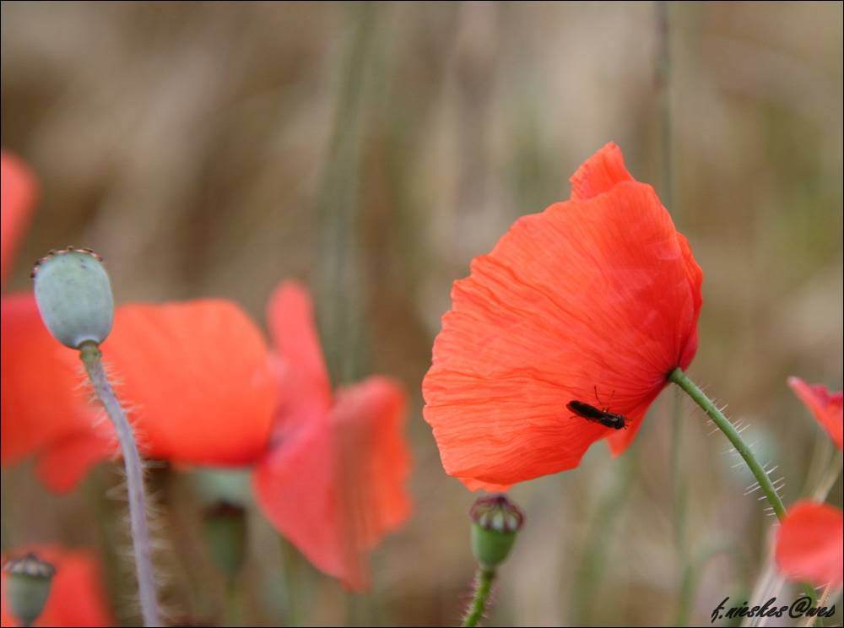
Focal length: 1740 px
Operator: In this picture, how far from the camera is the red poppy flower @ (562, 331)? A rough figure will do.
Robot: ~28 cm
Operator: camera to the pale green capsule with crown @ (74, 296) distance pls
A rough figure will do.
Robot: ~27 cm
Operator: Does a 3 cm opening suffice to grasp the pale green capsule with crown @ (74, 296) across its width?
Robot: yep
